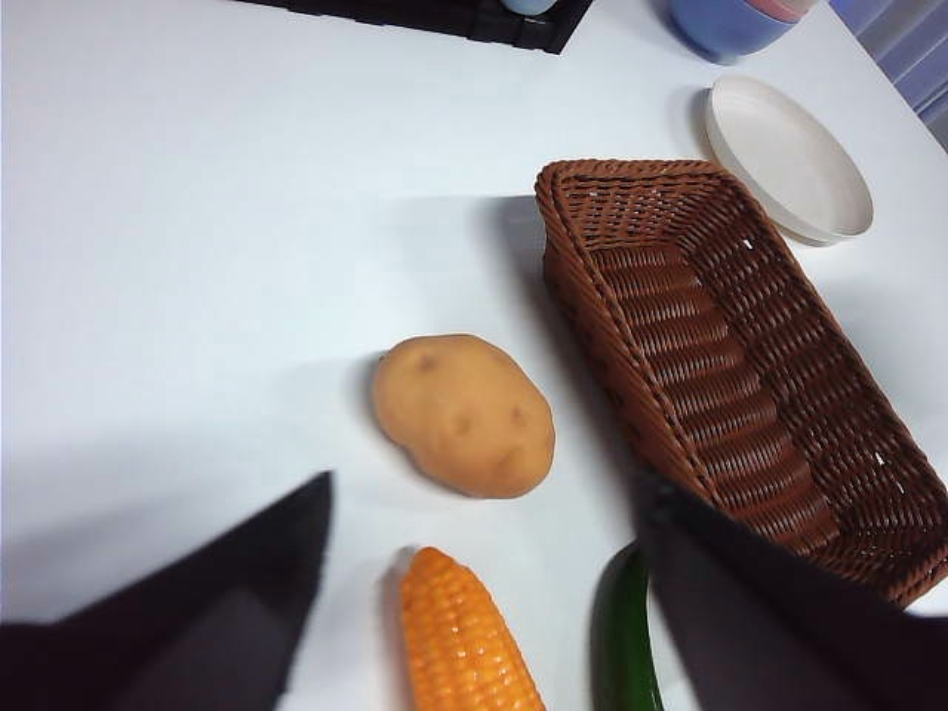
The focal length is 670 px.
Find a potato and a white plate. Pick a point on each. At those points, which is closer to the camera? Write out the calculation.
Potato: pixel (462, 414), depth ≈ 29.1 cm
White plate: pixel (785, 156), depth ≈ 69.3 cm
Depths: 29.1 < 69.3
Closer: potato
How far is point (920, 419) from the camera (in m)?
0.56
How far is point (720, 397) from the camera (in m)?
0.43
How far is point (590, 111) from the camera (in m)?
0.58
